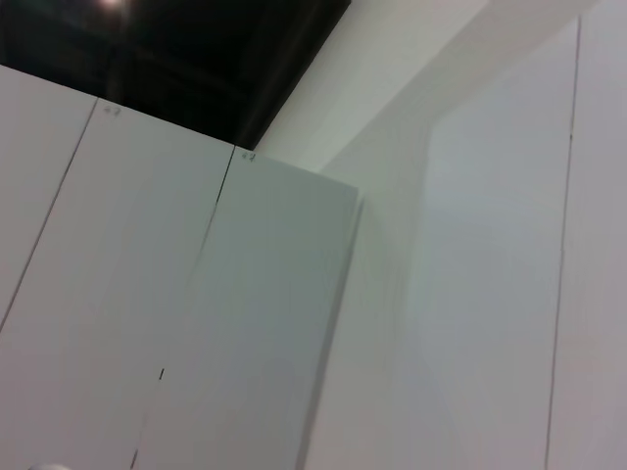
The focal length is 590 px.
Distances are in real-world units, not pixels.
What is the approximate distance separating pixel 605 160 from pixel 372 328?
0.607m

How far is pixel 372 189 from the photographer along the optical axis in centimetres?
144.0

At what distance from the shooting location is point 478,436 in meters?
0.762

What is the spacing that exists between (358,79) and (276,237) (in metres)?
0.685

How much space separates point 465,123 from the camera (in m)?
1.049

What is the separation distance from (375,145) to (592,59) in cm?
76.2

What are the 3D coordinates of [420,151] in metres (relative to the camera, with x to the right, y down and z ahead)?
(0.212, -0.181, 1.247)

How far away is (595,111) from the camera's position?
748 mm

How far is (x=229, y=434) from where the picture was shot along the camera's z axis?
1290mm

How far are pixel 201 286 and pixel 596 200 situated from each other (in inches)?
35.43

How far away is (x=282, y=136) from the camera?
104.43 inches

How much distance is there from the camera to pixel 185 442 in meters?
1.263

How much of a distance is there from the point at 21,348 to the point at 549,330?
3.370 feet

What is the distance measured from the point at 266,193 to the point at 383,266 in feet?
1.254

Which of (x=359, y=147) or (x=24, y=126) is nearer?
(x=24, y=126)

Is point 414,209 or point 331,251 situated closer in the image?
point 414,209

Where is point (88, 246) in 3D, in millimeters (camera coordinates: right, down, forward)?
(-505, 20, 1304)

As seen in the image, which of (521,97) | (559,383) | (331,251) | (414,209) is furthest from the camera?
(331,251)

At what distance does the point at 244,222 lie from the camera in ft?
4.674

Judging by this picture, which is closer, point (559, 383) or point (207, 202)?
point (559, 383)

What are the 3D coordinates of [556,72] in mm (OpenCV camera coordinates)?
(337, -234, 850)

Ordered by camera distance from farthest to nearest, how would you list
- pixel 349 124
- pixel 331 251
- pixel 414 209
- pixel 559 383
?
1. pixel 349 124
2. pixel 331 251
3. pixel 414 209
4. pixel 559 383

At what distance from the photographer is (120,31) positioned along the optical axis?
3.310 meters
